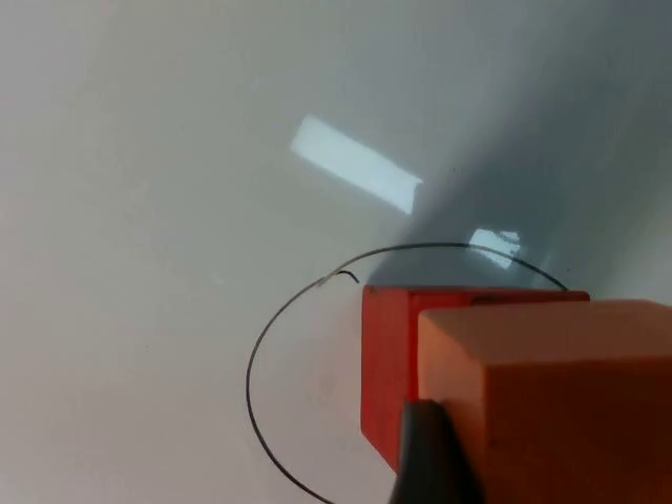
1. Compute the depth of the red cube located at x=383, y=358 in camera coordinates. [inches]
The red cube located at x=383, y=358 sits about 7.2 in away.
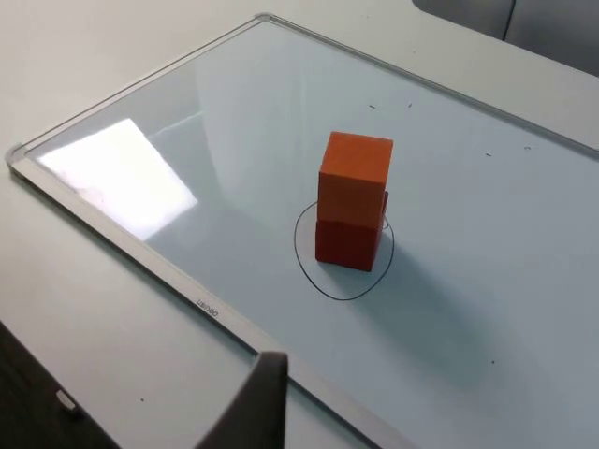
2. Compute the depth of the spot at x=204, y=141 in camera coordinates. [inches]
The spot at x=204, y=141 sits about 23.3 in away.
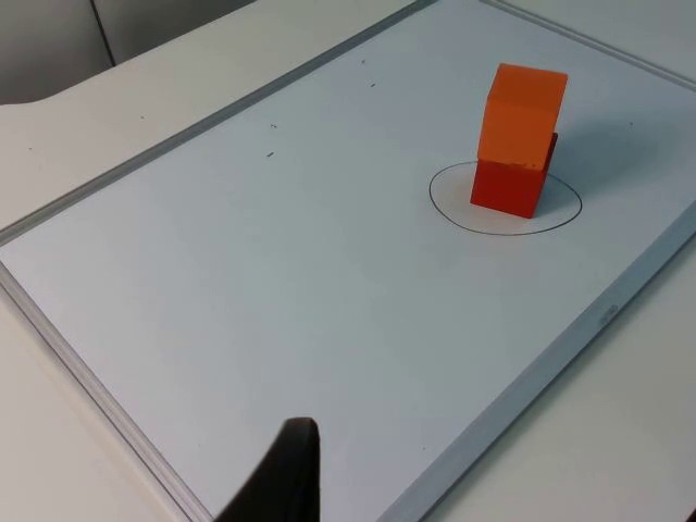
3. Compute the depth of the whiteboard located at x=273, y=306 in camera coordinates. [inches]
The whiteboard located at x=273, y=306 sits about 18.9 in away.
